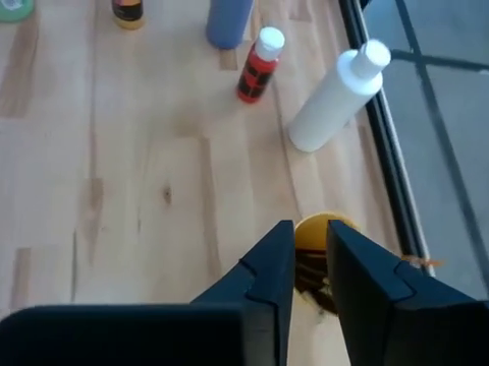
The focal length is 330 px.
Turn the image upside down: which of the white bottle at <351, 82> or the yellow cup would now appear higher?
the yellow cup

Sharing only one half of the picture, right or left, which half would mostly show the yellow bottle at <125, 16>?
left

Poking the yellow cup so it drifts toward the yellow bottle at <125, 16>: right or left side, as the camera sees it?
right

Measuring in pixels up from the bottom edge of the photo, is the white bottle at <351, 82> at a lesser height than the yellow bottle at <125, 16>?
yes

